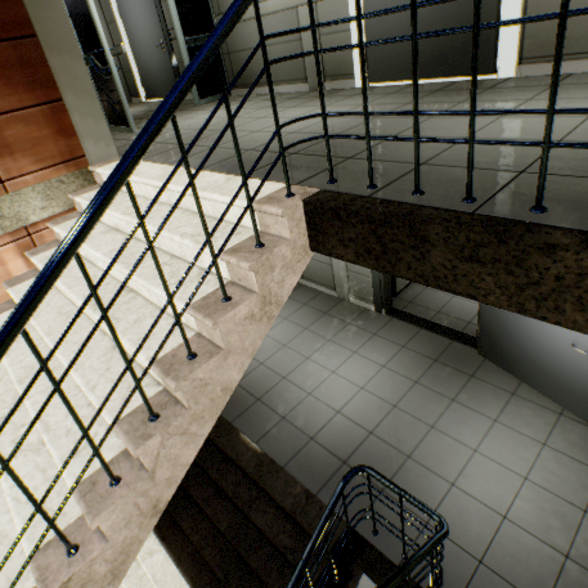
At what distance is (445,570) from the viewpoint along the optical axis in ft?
12.5

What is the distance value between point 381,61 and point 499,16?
132 centimetres

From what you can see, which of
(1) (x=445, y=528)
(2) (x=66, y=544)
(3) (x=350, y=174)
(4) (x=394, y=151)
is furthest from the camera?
(1) (x=445, y=528)

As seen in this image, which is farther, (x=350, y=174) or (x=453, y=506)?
(x=453, y=506)

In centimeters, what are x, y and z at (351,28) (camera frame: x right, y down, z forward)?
(68, -315, 470)

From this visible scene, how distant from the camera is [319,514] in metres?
4.37

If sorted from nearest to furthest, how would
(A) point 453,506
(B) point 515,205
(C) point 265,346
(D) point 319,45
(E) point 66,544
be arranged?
(B) point 515,205
(E) point 66,544
(A) point 453,506
(D) point 319,45
(C) point 265,346

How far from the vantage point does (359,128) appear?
3202 millimetres

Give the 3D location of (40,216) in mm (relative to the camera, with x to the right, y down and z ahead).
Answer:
(-2297, -707, 3588)

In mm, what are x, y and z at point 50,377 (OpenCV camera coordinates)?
(-927, 312, 1553)

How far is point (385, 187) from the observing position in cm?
204

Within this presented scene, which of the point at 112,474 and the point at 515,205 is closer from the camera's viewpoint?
the point at 515,205

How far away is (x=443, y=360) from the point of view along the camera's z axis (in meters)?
5.83

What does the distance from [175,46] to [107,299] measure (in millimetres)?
6522

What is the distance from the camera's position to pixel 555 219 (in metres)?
1.50

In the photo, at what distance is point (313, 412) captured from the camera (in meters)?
5.44

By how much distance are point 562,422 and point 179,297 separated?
4652 millimetres

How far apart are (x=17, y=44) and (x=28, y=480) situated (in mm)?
3240

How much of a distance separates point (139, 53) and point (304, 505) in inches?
342

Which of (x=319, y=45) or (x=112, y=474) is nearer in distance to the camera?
(x=112, y=474)

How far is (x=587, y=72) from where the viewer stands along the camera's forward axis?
11.4 ft

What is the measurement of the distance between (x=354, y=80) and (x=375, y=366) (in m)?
3.82

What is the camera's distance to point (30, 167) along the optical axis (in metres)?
3.44
